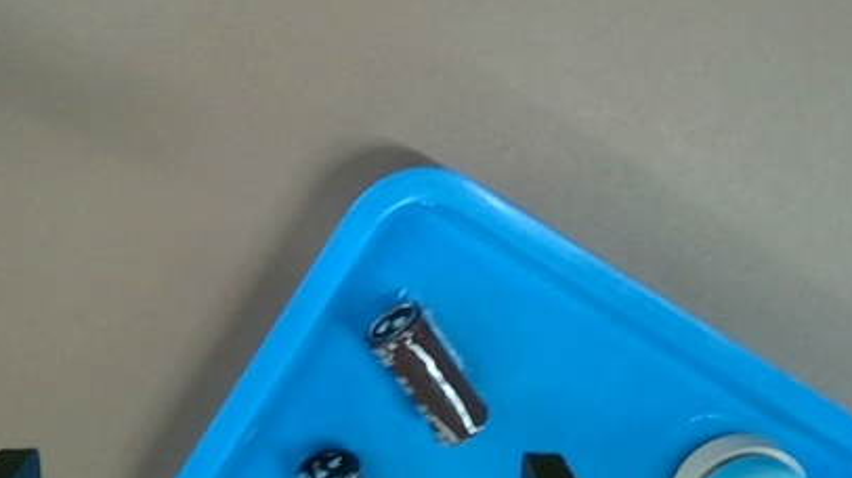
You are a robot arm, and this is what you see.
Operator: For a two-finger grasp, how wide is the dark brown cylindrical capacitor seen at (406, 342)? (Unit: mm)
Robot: 26
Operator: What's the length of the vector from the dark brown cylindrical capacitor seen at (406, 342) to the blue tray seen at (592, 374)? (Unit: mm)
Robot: 103
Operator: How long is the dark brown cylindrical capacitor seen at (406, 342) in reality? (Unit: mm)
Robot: 65
